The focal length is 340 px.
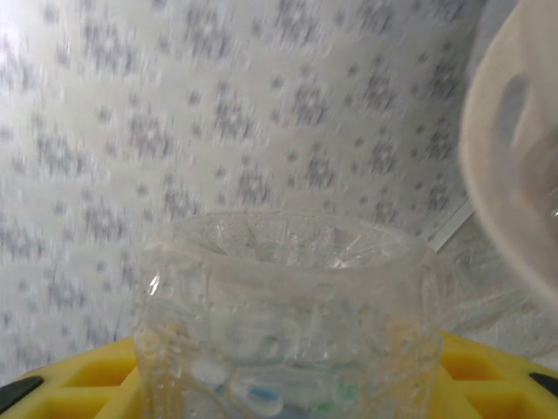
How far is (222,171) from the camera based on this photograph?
1.284 ft

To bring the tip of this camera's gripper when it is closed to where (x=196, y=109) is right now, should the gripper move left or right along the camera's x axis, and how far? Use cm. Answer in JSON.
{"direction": "left", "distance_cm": 8.7}

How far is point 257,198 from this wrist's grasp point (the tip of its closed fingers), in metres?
0.334

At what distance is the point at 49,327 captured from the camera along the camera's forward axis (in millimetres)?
434

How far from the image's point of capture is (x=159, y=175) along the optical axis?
373mm

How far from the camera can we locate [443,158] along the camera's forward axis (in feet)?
1.547

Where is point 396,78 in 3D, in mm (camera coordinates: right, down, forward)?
(134, -152, 391)

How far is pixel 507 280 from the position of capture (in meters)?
0.421

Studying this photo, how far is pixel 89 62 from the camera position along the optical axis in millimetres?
301

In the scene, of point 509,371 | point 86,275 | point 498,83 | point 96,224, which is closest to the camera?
point 509,371

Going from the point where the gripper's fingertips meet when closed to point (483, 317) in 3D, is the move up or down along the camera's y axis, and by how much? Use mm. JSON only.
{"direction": "down", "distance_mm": 100}

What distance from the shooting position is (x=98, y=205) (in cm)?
37.0

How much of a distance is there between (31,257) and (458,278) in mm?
538

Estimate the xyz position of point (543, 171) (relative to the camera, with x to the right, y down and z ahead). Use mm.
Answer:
(184, -27, 235)

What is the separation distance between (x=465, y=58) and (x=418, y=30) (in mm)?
79

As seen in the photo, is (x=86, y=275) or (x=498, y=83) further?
(x=86, y=275)

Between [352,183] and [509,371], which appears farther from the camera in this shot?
[352,183]

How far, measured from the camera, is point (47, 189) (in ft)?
1.139

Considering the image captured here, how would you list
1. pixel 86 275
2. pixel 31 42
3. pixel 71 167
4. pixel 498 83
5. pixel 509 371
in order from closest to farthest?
pixel 509 371 → pixel 498 83 → pixel 31 42 → pixel 71 167 → pixel 86 275

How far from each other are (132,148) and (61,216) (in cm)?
11.0

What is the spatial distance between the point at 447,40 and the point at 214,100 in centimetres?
27.4

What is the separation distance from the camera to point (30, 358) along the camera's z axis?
451 mm

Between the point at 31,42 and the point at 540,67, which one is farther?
the point at 31,42

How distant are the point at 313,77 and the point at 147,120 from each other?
0.585ft

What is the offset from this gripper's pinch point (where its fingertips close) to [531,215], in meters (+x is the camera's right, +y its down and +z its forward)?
(0.159, -0.032, 0.122)

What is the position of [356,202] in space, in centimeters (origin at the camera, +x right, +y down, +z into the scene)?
(10.5, -1.1, 46.9)

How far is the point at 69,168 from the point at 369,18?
0.343 metres
